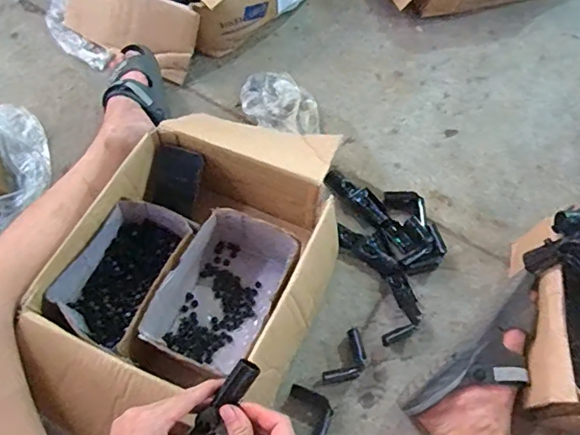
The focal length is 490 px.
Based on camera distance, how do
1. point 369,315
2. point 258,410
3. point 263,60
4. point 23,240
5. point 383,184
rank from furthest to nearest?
point 263,60 > point 383,184 > point 369,315 > point 23,240 > point 258,410

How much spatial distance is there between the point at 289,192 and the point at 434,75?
0.432 m

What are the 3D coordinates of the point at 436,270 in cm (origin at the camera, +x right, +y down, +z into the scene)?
(23.4, 8.5, 78.4)

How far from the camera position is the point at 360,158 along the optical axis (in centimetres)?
86.9

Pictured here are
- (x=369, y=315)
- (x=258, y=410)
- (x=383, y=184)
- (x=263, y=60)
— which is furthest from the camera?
(x=263, y=60)

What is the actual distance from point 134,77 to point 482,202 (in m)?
0.634

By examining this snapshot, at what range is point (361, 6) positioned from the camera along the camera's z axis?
1084mm

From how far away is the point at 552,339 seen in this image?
23.94 inches

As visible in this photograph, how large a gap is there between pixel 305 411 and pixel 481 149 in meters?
0.546

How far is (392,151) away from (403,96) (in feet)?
0.420

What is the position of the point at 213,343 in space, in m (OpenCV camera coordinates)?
(-0.110, 0.182, 0.713)

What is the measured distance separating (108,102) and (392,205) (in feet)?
1.636

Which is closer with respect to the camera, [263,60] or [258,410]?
[258,410]

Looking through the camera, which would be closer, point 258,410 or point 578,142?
point 258,410

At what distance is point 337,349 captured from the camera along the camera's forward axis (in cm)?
72.4

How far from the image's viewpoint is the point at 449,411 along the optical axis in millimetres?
630

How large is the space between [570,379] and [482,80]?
585 mm

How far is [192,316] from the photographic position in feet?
2.382

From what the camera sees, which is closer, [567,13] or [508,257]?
[508,257]

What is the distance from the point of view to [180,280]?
2.289 feet

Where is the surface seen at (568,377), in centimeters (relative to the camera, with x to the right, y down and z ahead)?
(32.8, 18.8, 57.7)

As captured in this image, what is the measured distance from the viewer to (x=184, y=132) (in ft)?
2.423

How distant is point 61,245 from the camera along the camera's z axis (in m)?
0.658
